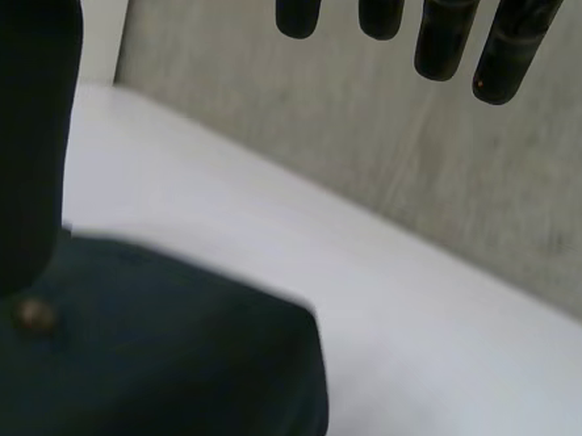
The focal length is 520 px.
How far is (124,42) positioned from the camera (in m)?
0.939

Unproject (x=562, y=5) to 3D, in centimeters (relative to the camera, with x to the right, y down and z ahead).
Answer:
(29.5, -23.0, 56.4)

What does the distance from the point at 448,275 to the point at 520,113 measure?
0.675ft

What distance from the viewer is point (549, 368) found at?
0.523 meters

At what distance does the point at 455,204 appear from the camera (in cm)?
66.2

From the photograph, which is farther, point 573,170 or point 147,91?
point 147,91

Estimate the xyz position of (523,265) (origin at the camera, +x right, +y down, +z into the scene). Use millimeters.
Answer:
(280, 58, 628)

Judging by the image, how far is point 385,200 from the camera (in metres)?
0.711

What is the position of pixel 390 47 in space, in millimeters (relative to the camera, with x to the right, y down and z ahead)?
(129, -221, 674)

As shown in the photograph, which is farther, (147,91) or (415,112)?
(147,91)

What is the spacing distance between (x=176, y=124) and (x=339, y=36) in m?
0.298

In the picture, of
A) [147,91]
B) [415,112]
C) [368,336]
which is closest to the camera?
[368,336]

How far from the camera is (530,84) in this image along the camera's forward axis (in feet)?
1.949

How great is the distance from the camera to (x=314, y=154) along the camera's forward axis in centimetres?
76.0

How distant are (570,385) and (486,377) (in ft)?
0.303

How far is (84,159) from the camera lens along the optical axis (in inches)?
24.93

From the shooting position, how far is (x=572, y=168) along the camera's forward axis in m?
0.584

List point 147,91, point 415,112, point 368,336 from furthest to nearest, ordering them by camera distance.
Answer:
point 147,91 → point 415,112 → point 368,336

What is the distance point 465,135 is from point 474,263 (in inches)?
6.30

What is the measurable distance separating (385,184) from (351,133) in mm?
86

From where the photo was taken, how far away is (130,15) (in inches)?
36.29

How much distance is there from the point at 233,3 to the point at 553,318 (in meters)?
0.627

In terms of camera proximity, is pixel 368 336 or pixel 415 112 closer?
pixel 368 336
